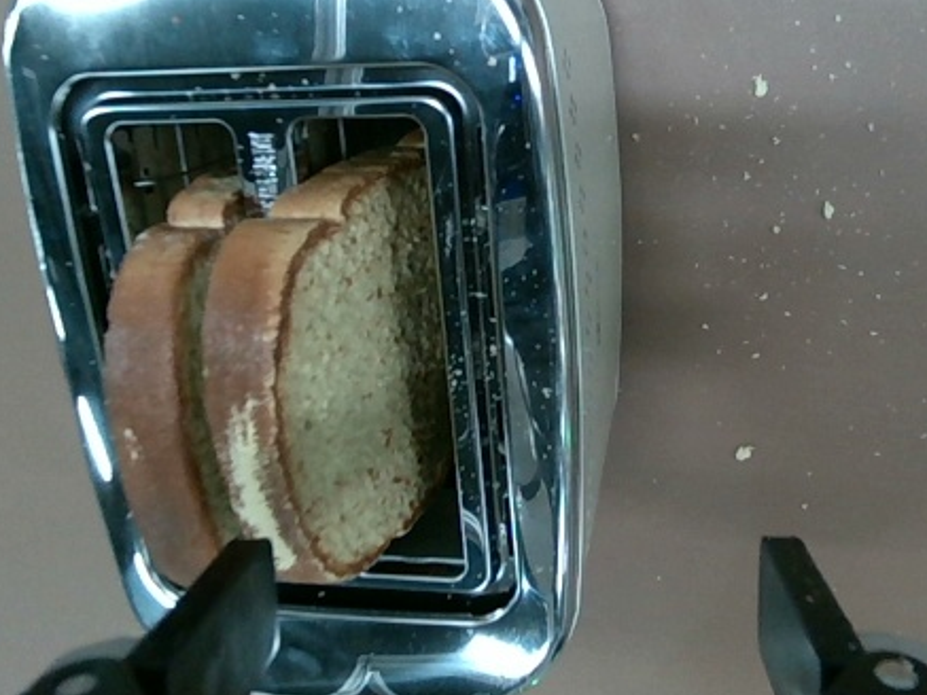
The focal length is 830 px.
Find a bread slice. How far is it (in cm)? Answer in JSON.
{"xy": [151, 350], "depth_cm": 19.1}
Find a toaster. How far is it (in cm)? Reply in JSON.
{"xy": [255, 24], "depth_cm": 20.1}
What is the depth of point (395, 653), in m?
0.257
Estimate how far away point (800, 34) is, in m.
0.360
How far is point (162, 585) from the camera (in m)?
0.253
